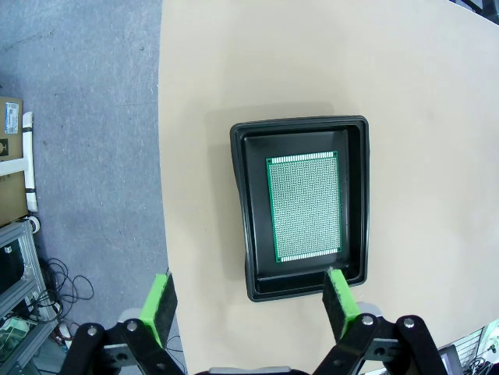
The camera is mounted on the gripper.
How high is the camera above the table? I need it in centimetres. 29.3 cm
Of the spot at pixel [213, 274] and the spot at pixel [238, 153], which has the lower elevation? The spot at pixel [213, 274]
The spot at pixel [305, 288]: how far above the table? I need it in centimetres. 2.9 cm
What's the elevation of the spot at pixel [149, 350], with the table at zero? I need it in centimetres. 21.9 cm
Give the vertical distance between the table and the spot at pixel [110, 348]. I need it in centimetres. 21.7 cm
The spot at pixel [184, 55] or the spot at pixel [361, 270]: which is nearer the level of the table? The spot at pixel [184, 55]
